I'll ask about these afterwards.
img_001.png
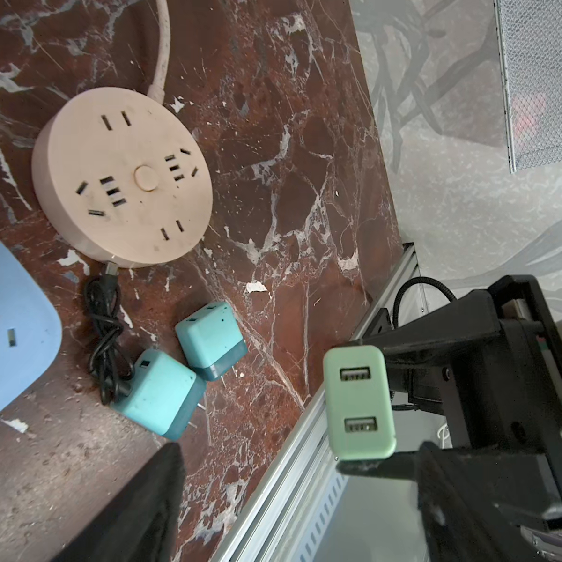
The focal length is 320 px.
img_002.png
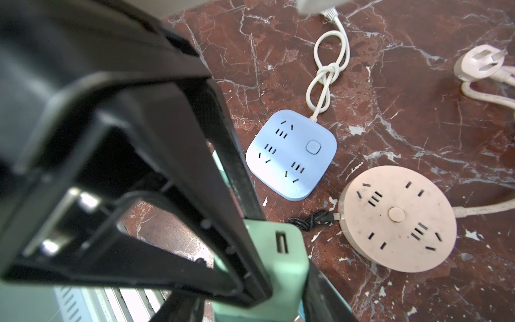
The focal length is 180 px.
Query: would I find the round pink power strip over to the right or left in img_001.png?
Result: left
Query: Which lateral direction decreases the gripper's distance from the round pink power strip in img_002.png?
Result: right
